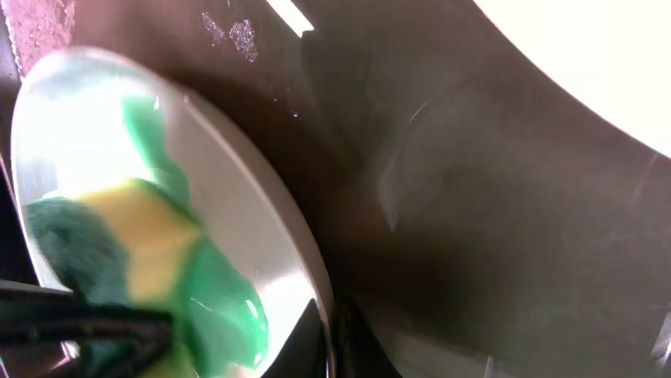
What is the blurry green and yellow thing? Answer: Probably a sponge
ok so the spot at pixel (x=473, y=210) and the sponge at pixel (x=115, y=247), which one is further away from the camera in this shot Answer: The sponge.
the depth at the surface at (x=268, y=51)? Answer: 9.5 cm.
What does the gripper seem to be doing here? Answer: It seems to be wiping or washing a dish.
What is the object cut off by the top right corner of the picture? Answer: It is a plain white object with a curved edge, perhaps another plate.
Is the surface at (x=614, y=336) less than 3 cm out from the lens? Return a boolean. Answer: False
